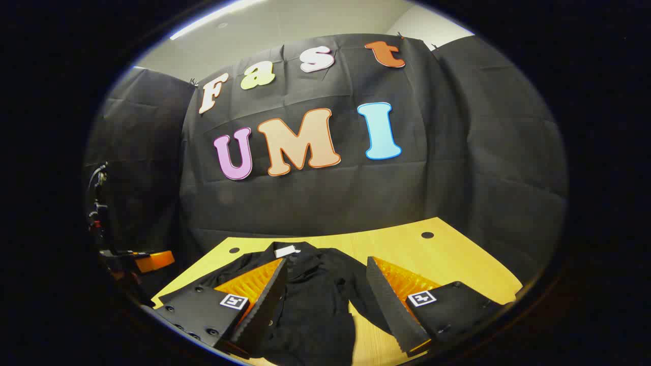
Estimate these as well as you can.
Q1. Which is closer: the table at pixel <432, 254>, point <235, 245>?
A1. the table at pixel <432, 254>

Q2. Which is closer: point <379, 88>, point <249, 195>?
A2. point <379, 88>

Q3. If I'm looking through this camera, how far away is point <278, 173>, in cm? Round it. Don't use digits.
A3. seventy-six centimetres

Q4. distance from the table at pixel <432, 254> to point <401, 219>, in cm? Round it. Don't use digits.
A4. thirty-one centimetres

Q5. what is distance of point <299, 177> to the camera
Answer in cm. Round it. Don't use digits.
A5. seventy-six centimetres

